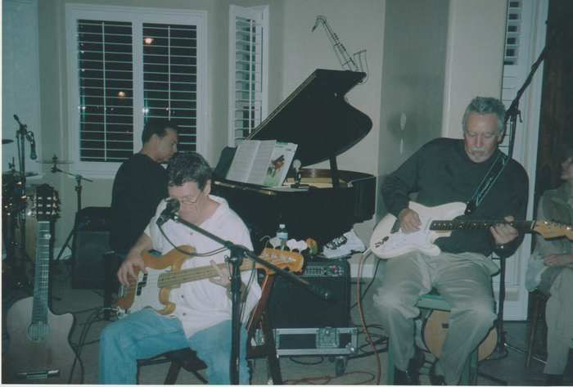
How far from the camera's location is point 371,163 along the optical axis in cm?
488

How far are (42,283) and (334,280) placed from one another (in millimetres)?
1679

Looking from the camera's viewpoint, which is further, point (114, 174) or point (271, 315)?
point (114, 174)

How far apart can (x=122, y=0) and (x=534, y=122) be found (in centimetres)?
487

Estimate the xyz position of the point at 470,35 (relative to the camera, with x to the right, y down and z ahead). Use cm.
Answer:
(126, -108, 291)

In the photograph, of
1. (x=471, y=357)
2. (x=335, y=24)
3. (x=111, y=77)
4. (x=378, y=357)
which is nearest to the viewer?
(x=471, y=357)

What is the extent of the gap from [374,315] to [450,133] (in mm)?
1671

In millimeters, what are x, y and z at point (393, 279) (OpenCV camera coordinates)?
(600, 483, 2385)

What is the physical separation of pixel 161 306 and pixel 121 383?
364 mm

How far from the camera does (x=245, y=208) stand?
315 cm

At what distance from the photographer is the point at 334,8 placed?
15.3ft

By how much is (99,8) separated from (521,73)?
4.83m

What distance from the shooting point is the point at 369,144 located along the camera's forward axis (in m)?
4.85

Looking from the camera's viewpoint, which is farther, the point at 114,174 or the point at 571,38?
the point at 114,174

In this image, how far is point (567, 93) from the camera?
319cm

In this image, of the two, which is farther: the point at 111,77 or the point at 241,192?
the point at 111,77

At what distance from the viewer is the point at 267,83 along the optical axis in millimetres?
5039

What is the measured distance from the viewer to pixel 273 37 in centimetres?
488

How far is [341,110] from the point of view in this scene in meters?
3.38

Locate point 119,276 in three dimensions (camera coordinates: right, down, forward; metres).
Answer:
(-0.84, 0.42, 2.13)

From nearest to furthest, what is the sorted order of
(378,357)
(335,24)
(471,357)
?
1. (471,357)
2. (378,357)
3. (335,24)

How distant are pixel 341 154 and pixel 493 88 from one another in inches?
81.7

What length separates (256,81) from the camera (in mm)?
5094
